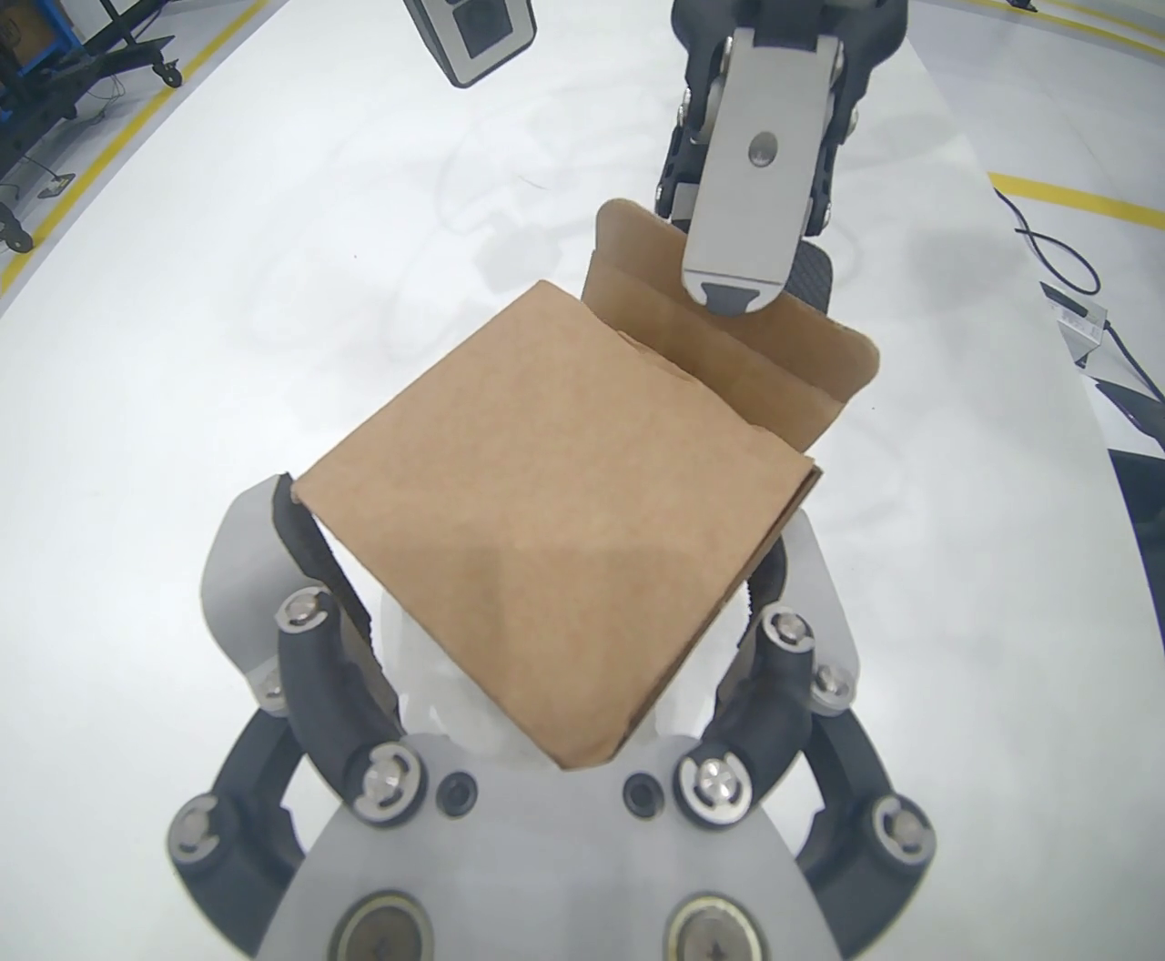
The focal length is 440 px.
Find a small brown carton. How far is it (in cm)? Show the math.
Location: (564, 510)
Edge pixels: (434, 638), (784, 295)
Size in pixels = √((784 − 434)² + (638 − 295)²) = 490 px
Physical size ≈ 9.9 cm
Distance from the camera = focal length × physical size / size in pixels = 440 × 9.9 / 490 = 8.9 cm
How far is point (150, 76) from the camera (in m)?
1.666
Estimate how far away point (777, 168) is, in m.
0.079
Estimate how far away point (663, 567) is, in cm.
8.5
